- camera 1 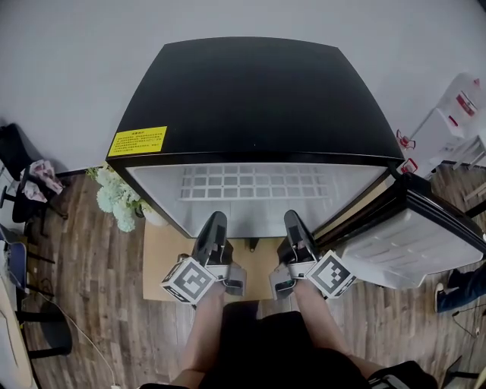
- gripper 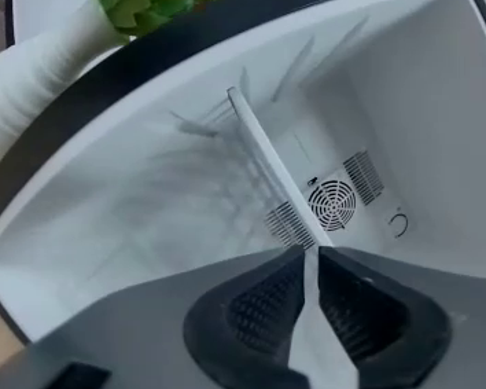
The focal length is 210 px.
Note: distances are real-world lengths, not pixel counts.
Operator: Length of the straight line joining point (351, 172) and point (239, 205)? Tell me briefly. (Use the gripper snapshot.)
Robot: Just about 17.2 cm.
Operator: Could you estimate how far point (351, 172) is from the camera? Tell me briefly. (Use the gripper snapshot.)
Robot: I'd say 28.0 cm.
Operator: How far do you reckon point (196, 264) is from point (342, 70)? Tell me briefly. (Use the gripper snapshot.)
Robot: Somewhere around 35.3 cm.
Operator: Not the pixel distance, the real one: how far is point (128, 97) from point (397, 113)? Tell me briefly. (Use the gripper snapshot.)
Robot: 26.5 cm or so.
